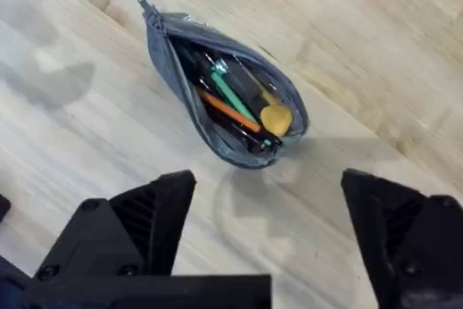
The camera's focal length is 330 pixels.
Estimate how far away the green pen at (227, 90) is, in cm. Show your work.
Actual span ≈ 7.3 cm
Opposite edges: (212, 72), (250, 119)
Span in the image = √((250 − 212)² + (119 − 72)²) = 60 px
Distance from the camera = focal length × actual span / span in the image = 330 × 7.3 / 60 = 40.1 cm
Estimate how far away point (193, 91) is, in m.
0.363
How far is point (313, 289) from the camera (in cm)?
45.5
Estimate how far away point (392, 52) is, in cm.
43.6
